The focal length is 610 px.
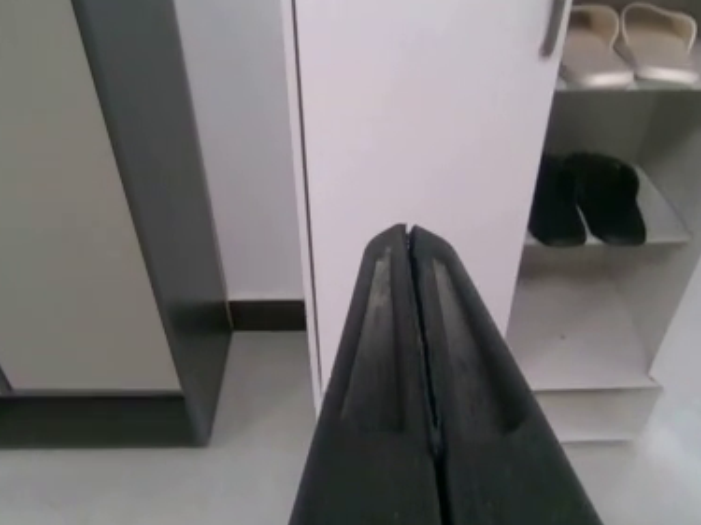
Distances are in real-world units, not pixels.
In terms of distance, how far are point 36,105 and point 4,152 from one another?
0.066 meters

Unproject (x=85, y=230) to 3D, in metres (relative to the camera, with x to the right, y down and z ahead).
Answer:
(-0.278, -0.033, 0.652)

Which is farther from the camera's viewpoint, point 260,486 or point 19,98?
point 260,486

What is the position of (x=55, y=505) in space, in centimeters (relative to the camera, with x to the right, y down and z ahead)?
(-40.3, 33.1, 84.2)

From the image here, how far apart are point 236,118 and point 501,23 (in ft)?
1.438

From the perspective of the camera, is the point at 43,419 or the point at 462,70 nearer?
the point at 462,70

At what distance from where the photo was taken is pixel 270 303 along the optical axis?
1.055m

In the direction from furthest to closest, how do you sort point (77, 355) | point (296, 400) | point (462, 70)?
point (296, 400) → point (77, 355) → point (462, 70)

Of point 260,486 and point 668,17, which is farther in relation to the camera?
point 260,486

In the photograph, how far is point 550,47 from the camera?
0.536 meters

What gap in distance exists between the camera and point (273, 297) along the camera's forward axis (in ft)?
3.453

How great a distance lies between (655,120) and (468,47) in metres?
0.422

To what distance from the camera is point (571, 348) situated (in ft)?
2.854

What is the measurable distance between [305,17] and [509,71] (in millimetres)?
184

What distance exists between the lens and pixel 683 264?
74.8cm

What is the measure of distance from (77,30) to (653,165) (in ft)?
2.319

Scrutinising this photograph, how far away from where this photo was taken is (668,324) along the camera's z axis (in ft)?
2.540

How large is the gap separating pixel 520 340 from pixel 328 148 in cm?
44.0

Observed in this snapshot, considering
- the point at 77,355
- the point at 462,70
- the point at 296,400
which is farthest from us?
the point at 296,400

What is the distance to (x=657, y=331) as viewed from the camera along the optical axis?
814mm

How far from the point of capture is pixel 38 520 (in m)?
0.826

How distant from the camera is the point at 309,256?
678 millimetres

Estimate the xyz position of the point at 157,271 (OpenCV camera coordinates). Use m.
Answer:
(-0.216, 0.011, 0.696)
